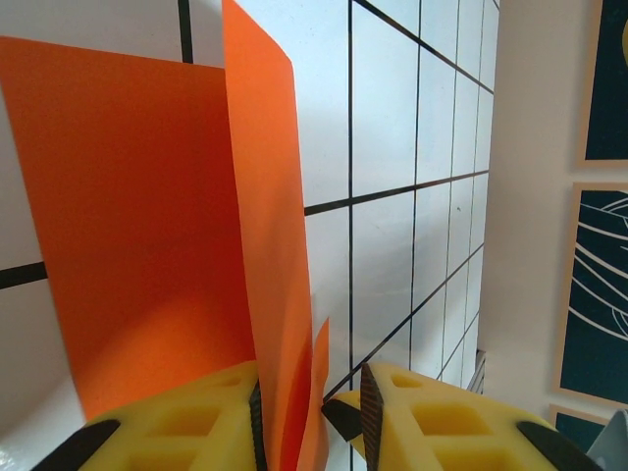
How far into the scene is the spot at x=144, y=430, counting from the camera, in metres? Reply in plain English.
In camera coordinates, the spot at x=144, y=430 has a depth of 0.062 metres.
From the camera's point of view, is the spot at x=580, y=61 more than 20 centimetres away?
yes
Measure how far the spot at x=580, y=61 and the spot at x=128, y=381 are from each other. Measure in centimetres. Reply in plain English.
The 3D distance between the spot at x=580, y=61 and the spot at x=128, y=381 comes to 64.2 centimetres.
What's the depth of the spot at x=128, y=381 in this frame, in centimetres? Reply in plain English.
Measured from the camera, the spot at x=128, y=381 is 10.7 centimetres away.
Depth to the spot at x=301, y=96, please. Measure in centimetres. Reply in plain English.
The spot at x=301, y=96 is at a depth of 16.0 centimetres.
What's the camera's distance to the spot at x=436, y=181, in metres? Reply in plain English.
In this image, the depth of the spot at x=436, y=181 is roughly 0.328 metres.
